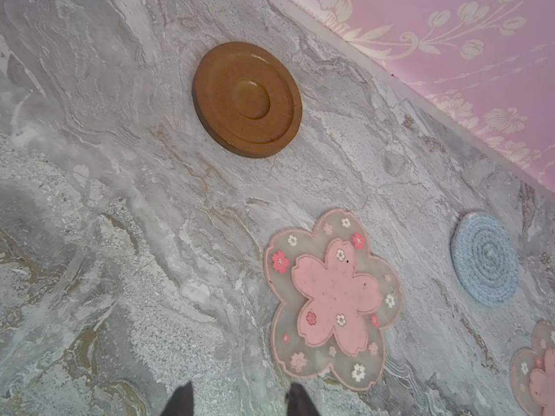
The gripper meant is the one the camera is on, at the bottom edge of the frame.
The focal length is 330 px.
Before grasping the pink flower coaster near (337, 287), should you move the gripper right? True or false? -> true
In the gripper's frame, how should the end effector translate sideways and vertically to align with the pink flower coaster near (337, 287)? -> 94 mm right and 109 mm down
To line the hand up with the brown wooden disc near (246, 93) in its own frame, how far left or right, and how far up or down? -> 9 mm right and 44 mm up
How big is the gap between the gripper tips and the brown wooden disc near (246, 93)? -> 273 mm
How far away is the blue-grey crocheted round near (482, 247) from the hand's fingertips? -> 412 mm
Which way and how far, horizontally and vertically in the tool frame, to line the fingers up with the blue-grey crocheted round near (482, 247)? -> 291 mm right and 119 mm down
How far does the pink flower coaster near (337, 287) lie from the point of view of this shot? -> 310 mm
